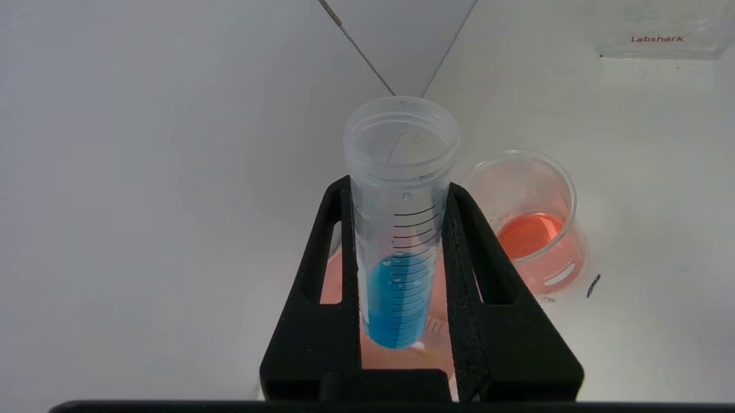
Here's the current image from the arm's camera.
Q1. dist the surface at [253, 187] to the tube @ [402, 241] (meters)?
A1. 0.246 m

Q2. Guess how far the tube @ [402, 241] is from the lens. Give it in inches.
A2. 4.6 in

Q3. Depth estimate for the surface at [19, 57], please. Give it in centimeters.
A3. 20.6 cm

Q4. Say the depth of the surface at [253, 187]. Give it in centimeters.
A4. 33.5 cm

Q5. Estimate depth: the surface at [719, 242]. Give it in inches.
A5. 10.1 in

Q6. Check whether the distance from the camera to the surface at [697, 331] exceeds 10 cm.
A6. yes

